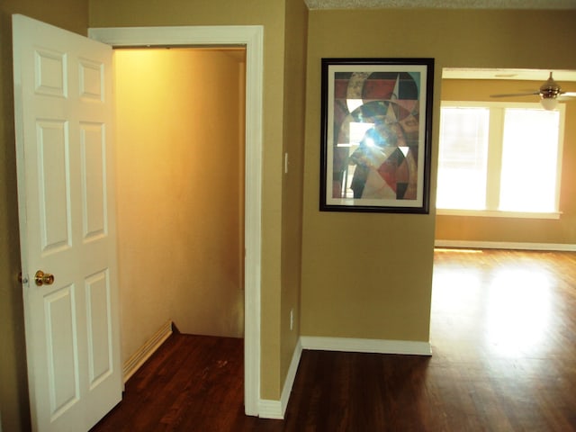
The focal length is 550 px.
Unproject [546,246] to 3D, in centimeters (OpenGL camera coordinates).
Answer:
(415, -48, -883)

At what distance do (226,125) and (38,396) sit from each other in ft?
11.9

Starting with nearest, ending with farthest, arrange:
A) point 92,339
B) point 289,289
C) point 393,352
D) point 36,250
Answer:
point 36,250 → point 92,339 → point 289,289 → point 393,352

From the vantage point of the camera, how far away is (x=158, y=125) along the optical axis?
13.1 ft

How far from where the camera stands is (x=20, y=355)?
2504mm

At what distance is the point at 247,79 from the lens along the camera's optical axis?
2.92 m

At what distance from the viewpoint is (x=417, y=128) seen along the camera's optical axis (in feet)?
12.9

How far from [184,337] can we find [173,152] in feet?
4.77

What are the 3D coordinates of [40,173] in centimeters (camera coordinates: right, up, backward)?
(-108, 19, -240)

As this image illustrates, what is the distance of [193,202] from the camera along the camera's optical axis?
470cm

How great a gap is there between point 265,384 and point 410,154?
1.93 m

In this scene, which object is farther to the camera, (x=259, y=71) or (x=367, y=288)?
(x=367, y=288)

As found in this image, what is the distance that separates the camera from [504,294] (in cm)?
603

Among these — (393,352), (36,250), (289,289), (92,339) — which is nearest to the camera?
(36,250)

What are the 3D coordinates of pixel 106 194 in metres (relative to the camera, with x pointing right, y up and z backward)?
(-0.97, 0.11, -2.94)

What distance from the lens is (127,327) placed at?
3.63 metres

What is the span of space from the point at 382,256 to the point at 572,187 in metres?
6.11

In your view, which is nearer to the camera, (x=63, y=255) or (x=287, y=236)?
(x=63, y=255)

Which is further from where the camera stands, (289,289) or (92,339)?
(289,289)

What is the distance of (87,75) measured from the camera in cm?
273

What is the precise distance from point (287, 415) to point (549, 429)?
1.42 meters

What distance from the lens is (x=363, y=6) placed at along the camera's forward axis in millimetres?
3848

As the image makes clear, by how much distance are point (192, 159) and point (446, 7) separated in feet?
7.56
